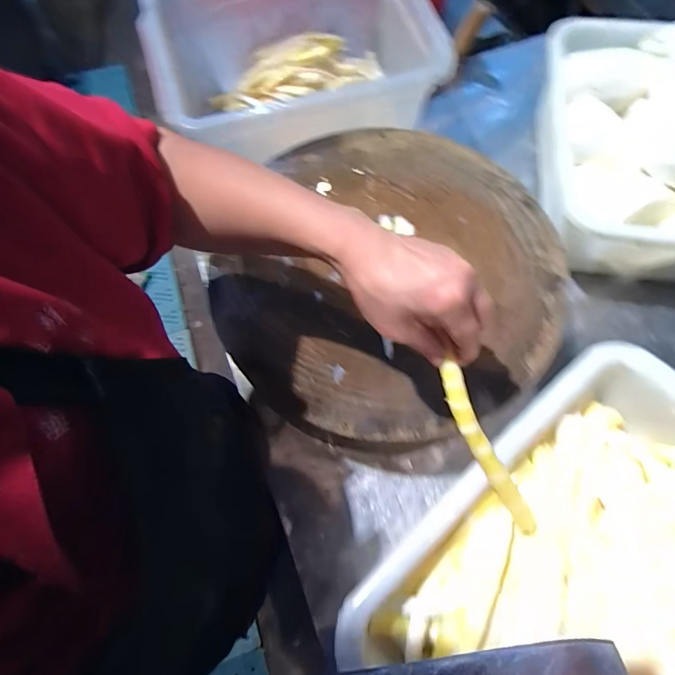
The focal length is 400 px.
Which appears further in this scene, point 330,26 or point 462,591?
point 330,26

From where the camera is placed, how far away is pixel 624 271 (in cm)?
54.2

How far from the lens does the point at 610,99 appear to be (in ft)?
1.790

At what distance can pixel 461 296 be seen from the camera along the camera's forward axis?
260mm

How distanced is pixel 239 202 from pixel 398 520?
1.248 feet

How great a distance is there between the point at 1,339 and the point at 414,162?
0.483 metres

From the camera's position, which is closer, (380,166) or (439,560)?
(439,560)

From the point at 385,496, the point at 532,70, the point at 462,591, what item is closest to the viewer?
the point at 462,591

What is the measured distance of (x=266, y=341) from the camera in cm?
43.1

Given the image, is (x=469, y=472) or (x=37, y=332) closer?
(x=37, y=332)

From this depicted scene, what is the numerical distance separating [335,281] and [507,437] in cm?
24.2

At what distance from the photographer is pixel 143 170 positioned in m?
0.264

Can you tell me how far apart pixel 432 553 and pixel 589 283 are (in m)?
0.433

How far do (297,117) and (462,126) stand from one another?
418 millimetres

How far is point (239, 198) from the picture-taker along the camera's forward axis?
28.9 cm

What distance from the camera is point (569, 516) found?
0.373 metres

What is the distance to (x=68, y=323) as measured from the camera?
0.649ft

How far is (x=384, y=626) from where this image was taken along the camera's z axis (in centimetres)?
36.5

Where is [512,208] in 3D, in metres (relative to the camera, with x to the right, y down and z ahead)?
(0.213, -0.157, 0.484)

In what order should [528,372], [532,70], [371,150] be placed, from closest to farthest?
[528,372]
[371,150]
[532,70]

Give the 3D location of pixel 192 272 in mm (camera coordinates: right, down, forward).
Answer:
(-529, -237, 1453)

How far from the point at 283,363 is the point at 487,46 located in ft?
2.520

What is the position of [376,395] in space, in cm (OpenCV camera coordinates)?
(3.9, 5.8, 40.1)
